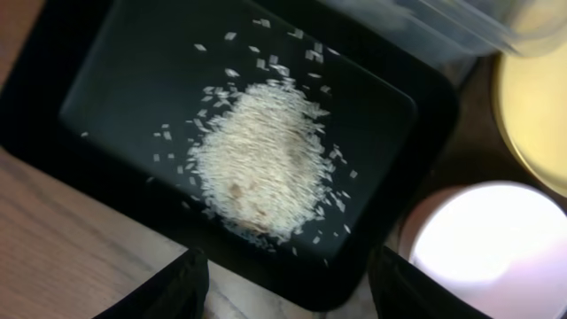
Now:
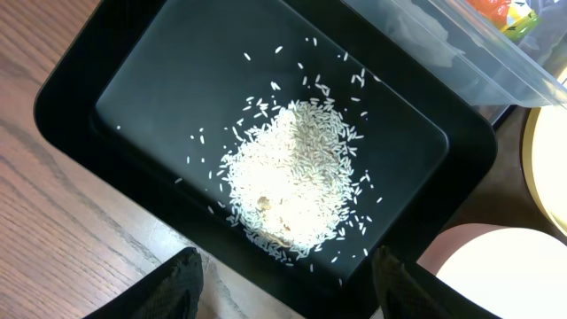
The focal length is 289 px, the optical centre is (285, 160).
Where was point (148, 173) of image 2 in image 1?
[119, 175]
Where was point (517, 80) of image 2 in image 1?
[457, 25]
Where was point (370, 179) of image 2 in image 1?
[342, 155]
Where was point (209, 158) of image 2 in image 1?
[176, 153]
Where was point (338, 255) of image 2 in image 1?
[320, 236]
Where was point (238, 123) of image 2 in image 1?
[200, 115]
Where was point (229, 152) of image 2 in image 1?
[196, 145]
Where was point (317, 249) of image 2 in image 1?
[298, 232]
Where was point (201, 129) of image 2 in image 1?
[164, 125]
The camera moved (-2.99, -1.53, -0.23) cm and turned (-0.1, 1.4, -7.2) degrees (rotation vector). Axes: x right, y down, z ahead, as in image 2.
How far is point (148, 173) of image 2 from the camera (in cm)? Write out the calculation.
In image 1: (119, 175)
Lens distortion: small
With the camera's turn undone = (119, 175) rotated by (0.1, -1.4, 7.2) degrees = (109, 153)
Parallax in x = 109 − 148 = -39 px
Pixels from centre = 109 − 285 = -176 px
Depth = (focal length × move right − pixels from centre × move ahead) / parallax = (289 × (-2.99) − (-176) × (-0.23)) / (-39) = (-864.11 − 40.48) / (-39) = -904.59 / (-39) = 23.2 cm
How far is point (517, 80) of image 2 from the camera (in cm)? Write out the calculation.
In image 1: (457, 25)
Lens distortion: small
With the camera's turn undone = (457, 25) rotated by (0.1, -1.4, 7.2) degrees = (463, 48)
Parallax in x = 463 − 517 = -54 px
Pixels from centre = 463 − 285 = 178 px
Depth = (focal length × move right − pixels from centre × move ahead) / parallax = (289 × (-2.99) − 178 × (-0.23)) / (-54) = (-864.11 − (-40.94)) / (-54) = -823.17 / (-54) = 15.2 cm
